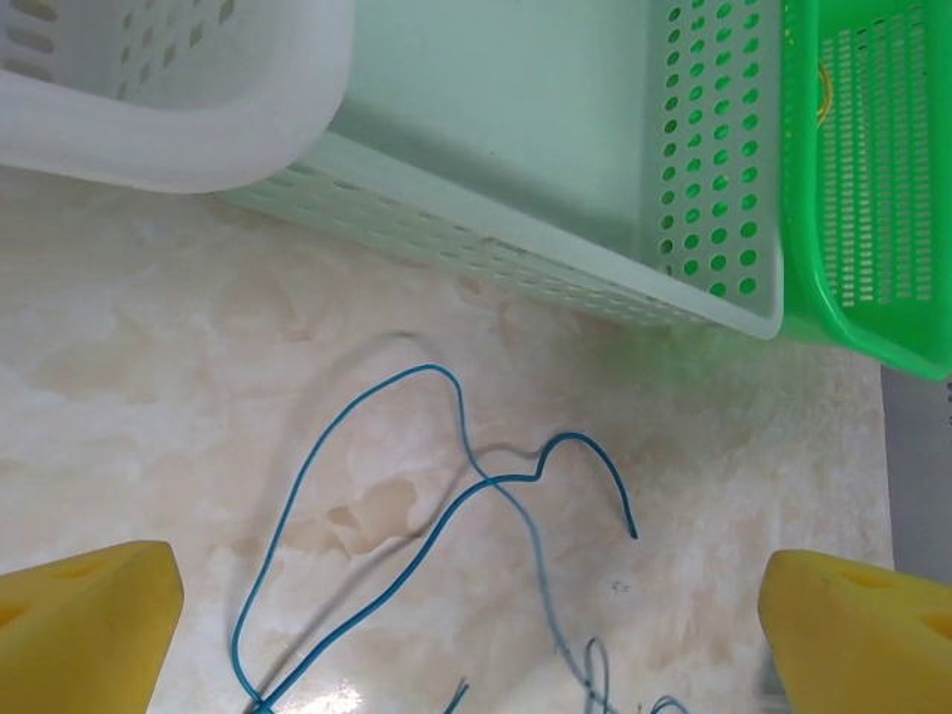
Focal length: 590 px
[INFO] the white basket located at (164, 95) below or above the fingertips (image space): above
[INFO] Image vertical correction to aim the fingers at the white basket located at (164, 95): up
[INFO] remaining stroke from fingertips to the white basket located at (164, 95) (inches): 4
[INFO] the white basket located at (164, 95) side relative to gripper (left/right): left
